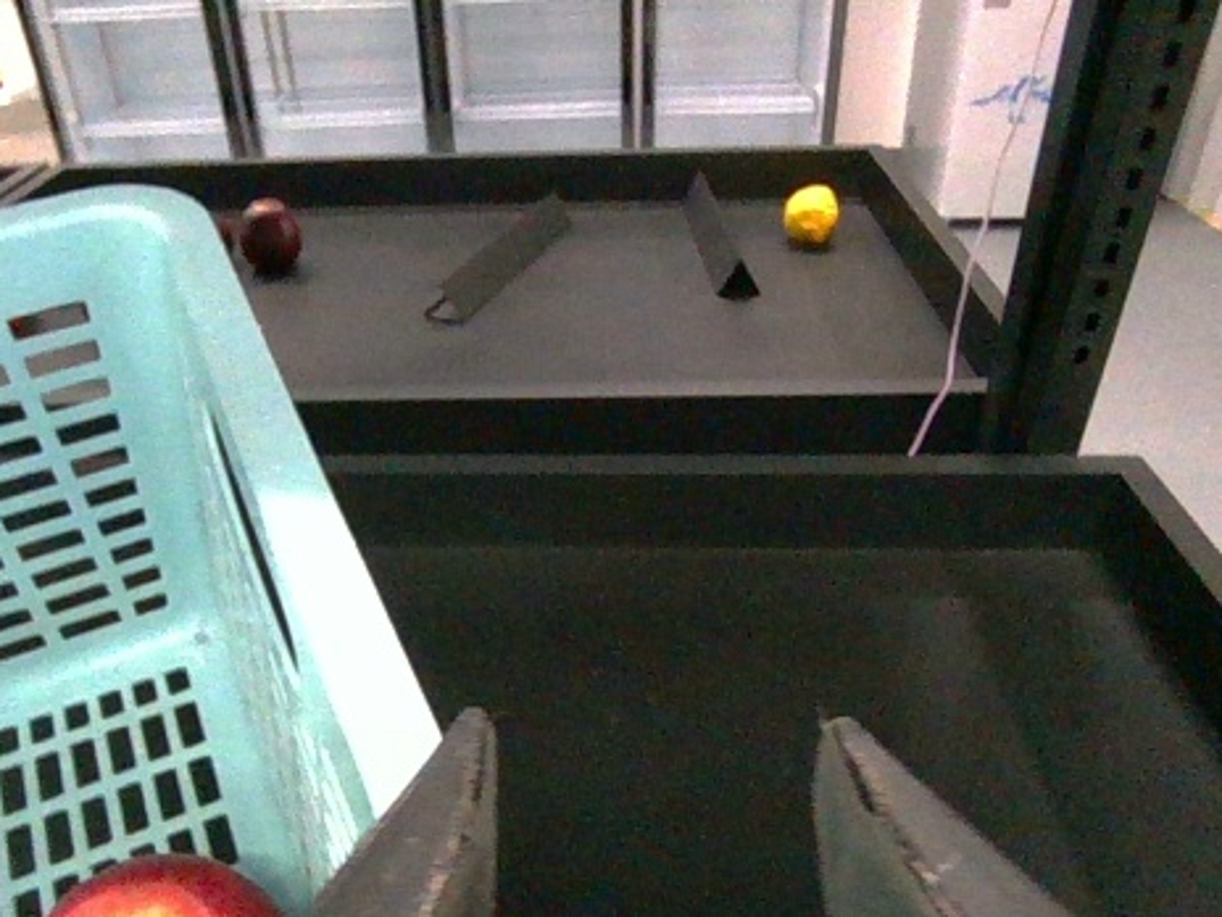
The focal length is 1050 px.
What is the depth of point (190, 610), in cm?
43.2
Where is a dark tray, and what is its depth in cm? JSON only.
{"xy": [1044, 665], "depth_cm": 69.3}
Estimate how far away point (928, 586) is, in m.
0.765
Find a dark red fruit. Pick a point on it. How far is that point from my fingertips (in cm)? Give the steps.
Where the fingertips would meet: at (649, 754), depth: about 10.0 cm
Dark red fruit: at (267, 235), depth: about 127.1 cm
Ahead = object depth - fingertip depth = 127.1 - 10.0 = 117.1 cm
Right of the fingertips: about -37.2 cm
Down from the fingertips: about -36.6 cm
Total distance = sqrt(ahead^2 + right^2 + down^2) = sqrt(117.1^2 + (-37.2)^2 + (-36.6)^2) = 128.2 cm
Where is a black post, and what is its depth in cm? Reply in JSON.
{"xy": [1117, 138], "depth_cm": 66.1}
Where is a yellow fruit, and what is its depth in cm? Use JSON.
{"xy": [812, 214], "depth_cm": 131.6}
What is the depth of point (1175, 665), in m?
0.683
